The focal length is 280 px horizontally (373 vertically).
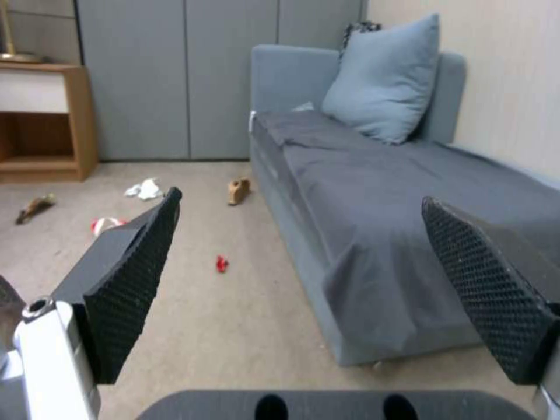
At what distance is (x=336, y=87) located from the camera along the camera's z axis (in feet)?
4.96

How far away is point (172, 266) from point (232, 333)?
329mm

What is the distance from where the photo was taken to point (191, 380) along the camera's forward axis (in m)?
0.61

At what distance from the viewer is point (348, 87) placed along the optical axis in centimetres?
137.7

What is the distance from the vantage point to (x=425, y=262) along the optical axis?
55.9 centimetres

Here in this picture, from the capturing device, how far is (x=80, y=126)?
4.781 feet

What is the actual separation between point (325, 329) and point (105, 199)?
113.9 centimetres

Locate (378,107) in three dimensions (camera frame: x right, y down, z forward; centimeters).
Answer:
(40.0, -32.2, 117.1)

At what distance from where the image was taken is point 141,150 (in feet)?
5.86

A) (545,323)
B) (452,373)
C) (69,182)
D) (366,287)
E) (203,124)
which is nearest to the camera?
(545,323)

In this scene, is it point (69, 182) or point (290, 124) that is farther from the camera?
point (69, 182)

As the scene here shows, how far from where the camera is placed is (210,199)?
1.40 meters

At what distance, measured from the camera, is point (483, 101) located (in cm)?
107.7

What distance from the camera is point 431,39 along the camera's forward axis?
1.06m

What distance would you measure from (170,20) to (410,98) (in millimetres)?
1334

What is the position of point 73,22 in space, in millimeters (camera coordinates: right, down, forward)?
(-1103, -758, 1511)

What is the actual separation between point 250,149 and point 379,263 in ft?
4.75

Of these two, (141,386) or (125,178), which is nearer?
(141,386)

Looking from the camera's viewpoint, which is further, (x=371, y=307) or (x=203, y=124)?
(x=203, y=124)

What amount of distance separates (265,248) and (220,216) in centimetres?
29.3

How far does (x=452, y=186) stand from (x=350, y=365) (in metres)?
0.43

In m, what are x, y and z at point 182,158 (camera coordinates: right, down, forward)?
(-0.639, -0.259, 1.860)

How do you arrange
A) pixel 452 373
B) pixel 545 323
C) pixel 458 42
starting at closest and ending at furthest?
pixel 545 323, pixel 452 373, pixel 458 42
